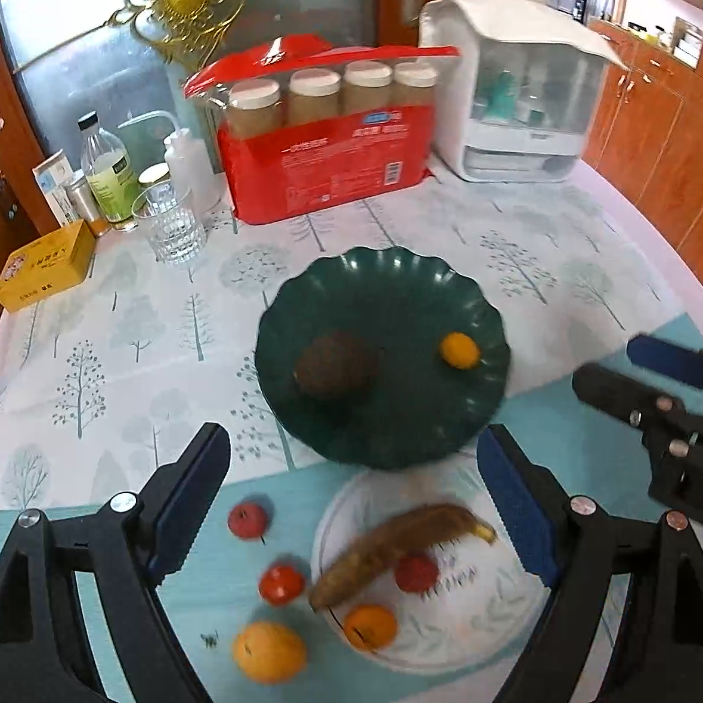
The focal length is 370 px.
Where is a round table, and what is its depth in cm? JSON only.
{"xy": [560, 262], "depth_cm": 43.3}
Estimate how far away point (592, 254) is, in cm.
44.5
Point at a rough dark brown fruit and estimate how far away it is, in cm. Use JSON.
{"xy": [332, 368], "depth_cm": 28.9}
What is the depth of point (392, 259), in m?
0.40
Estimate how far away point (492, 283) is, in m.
0.41
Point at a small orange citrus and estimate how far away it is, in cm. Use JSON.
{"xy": [459, 350], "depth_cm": 32.9}
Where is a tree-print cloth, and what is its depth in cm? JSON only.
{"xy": [101, 346], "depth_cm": 37.3}
